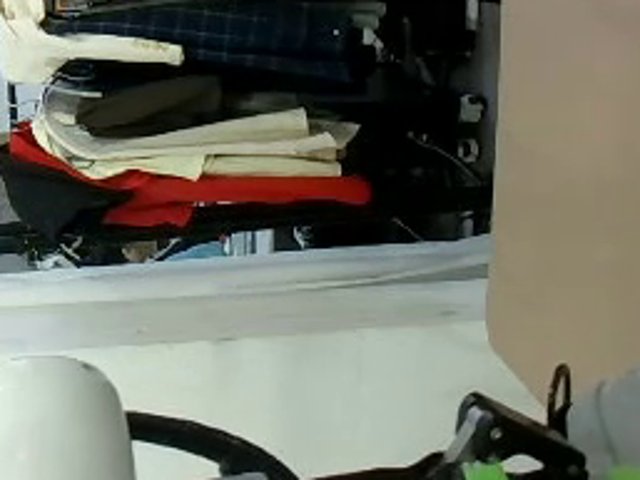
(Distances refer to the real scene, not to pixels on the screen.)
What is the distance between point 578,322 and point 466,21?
2387 millimetres

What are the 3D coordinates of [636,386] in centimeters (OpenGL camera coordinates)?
(16.7, -7.6, -45.2)

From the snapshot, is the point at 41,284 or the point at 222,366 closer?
the point at 222,366

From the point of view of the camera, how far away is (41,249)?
6.898 ft

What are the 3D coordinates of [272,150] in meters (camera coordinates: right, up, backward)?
(-0.103, 0.199, -1.995)

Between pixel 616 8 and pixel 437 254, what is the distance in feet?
5.883

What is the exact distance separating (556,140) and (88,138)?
4.178 ft

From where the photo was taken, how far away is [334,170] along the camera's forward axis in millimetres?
2082

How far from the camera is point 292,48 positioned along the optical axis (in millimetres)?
1844

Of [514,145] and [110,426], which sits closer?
[110,426]

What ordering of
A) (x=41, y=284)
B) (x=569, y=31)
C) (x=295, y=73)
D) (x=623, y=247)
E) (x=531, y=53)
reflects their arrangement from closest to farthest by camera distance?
(x=623, y=247) < (x=569, y=31) < (x=531, y=53) < (x=295, y=73) < (x=41, y=284)

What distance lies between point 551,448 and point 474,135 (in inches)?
107.73

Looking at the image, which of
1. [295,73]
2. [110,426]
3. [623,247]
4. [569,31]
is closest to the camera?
[110,426]

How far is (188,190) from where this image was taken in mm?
2019

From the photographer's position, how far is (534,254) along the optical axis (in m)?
0.880

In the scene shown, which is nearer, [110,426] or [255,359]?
[110,426]

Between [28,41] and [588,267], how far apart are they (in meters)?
1.367

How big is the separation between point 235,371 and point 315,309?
0.254 meters

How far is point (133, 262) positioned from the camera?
2.341m

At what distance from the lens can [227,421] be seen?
6.318 ft

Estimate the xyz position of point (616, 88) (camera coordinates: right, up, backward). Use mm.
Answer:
(244, 122, -706)

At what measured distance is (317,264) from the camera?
93.63 inches

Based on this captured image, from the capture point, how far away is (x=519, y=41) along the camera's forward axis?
34.28 inches
